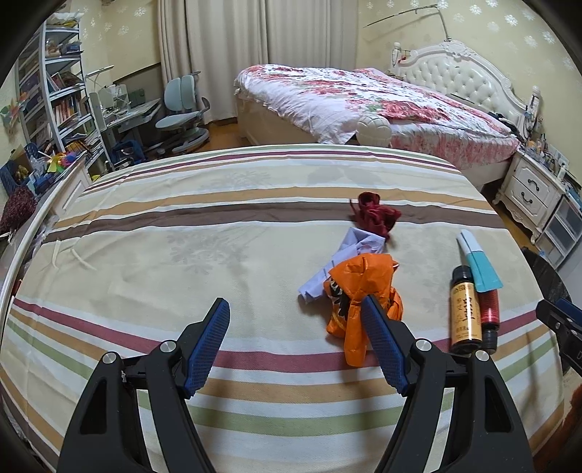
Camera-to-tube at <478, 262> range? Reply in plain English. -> Approximately 139 mm.
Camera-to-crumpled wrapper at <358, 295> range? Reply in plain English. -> Approximately 120 mm.
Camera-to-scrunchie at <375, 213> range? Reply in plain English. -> Approximately 187 mm.
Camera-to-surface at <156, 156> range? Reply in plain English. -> Approximately 1892 mm.
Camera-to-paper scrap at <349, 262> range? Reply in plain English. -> Approximately 131 mm.
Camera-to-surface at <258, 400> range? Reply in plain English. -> Approximately 107 mm.
